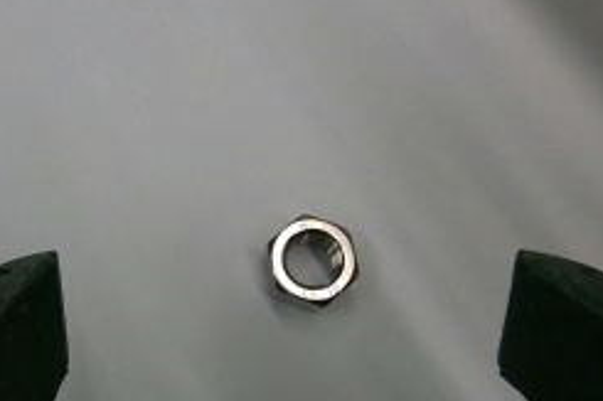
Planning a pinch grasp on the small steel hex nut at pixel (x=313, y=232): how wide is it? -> 0.021 m
